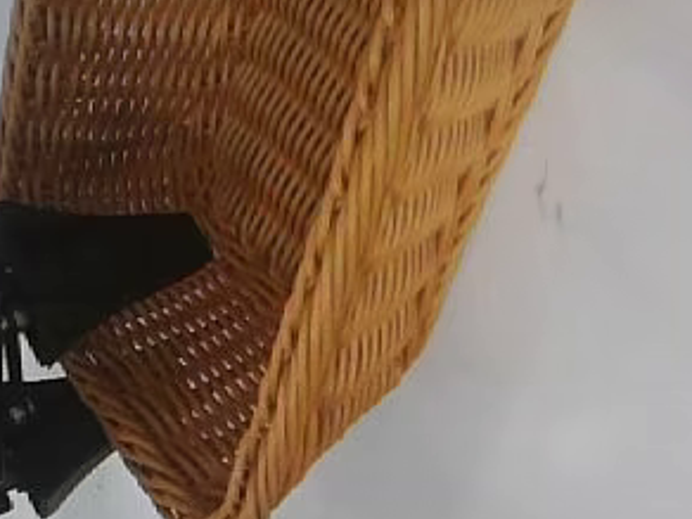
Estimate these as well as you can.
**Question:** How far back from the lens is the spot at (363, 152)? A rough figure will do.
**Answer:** It's roughly 0.27 metres from the lens.

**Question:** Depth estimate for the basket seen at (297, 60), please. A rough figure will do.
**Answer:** Looks like 0.42 metres.

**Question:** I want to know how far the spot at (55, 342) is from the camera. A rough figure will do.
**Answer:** Its depth is about 0.39 metres.

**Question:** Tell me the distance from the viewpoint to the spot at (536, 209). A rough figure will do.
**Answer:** Its depth is about 0.36 metres.

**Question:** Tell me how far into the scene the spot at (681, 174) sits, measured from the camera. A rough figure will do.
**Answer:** I'd say 0.32 metres.

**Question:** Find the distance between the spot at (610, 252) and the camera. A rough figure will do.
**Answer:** Around 0.34 metres.

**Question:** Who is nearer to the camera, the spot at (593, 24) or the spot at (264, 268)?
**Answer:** The spot at (593, 24), by the look of it.

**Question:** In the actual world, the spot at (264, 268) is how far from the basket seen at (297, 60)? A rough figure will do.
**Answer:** ~0.08 metres

